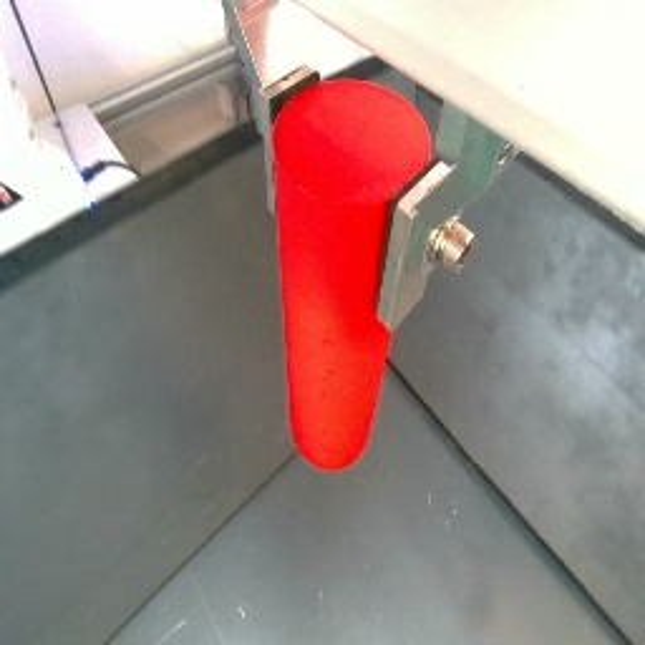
Do you think the spot at (79, 49) or the spot at (263, 510) is closer to the camera?
spot at (263, 510)
Am I right that the spot at (371, 205) is closer to the camera than the spot at (537, 608), or not? (Y/N)
Y
What depth does the camera see the spot at (303, 293) at? In inches, please. No need to be exact. Number only.
6
From the camera, how far is the spot at (268, 89)? In inches, please. No need to be exact. Number only.
5
